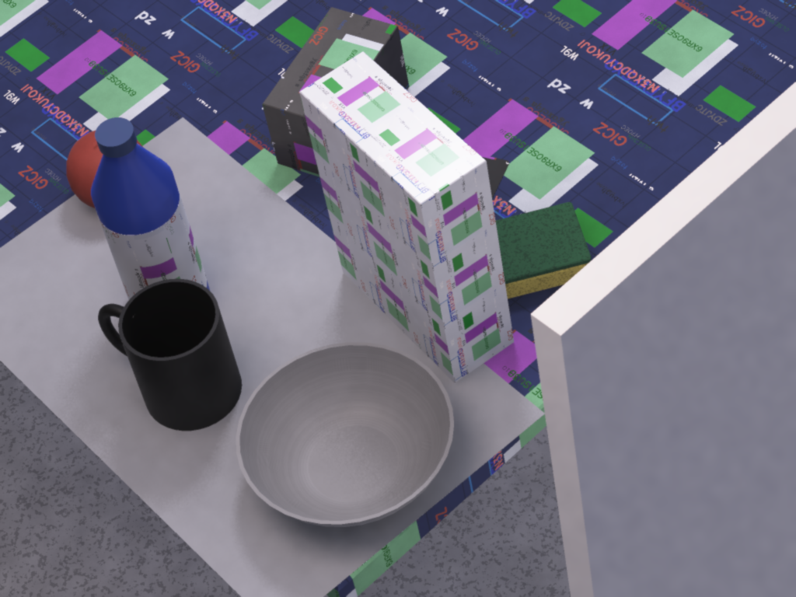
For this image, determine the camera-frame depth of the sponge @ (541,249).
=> 1.85 meters
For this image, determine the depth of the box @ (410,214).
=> 1.67 meters
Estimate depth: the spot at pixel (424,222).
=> 1.66 meters
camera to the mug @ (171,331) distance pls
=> 1.84 meters
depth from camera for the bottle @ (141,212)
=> 1.77 meters
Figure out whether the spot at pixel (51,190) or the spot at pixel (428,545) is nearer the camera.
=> The spot at pixel (51,190)
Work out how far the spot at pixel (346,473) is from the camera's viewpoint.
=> 1.77 meters
